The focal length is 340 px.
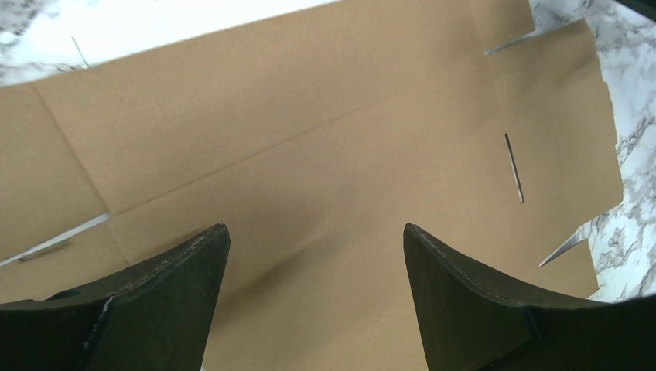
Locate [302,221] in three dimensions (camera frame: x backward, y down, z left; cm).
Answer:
(-18.6, 1.8, 1.6)

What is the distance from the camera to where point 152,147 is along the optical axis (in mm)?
152

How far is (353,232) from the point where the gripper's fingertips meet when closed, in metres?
0.056

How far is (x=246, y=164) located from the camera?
171 millimetres

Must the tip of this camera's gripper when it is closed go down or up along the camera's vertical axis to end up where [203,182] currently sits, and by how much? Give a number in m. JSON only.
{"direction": "up", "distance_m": 0.022}

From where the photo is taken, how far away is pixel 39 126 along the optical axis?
0.134 meters

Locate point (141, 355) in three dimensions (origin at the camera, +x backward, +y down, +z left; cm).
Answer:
(-7.9, 4.0, 4.6)

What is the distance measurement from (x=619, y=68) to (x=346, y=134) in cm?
32.8

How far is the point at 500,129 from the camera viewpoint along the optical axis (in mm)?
257

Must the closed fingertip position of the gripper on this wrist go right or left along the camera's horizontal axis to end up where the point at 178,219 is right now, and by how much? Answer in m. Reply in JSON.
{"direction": "left", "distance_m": 0.065}

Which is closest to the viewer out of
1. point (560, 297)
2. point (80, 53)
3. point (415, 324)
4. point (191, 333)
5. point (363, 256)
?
point (560, 297)

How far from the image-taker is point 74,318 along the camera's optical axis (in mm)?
59

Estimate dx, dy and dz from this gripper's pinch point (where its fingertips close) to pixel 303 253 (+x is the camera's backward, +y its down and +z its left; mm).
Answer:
(-38, 17, 8)

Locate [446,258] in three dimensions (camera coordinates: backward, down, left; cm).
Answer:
(-10.2, 2.1, -3.5)

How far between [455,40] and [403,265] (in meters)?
0.159

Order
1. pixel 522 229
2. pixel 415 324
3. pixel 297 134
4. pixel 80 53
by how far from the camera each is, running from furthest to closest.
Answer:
pixel 522 229 > pixel 415 324 > pixel 297 134 > pixel 80 53

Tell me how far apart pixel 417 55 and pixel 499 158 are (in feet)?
0.345

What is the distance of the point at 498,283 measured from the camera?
8.2 cm

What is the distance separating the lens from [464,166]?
0.240 meters

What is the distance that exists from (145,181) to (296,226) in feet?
0.253

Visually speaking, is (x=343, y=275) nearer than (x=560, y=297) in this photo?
No

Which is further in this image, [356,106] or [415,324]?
[415,324]

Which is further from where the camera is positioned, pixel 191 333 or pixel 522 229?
pixel 522 229

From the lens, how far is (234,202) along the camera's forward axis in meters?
0.169

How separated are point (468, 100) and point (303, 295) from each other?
0.578 ft

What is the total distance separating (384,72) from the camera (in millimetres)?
207
